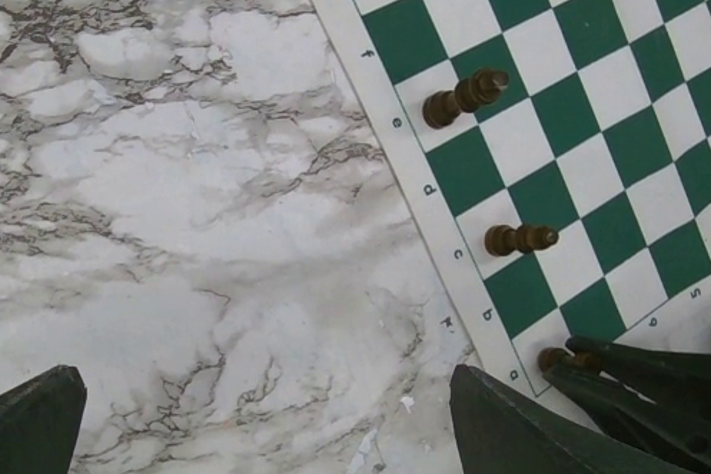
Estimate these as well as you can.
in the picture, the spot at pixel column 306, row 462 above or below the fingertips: Below
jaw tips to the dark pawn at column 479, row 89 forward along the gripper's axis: 17 cm
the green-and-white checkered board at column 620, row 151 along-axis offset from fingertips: 21 cm
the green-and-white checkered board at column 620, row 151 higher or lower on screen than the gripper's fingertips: Higher
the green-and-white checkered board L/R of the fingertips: Right
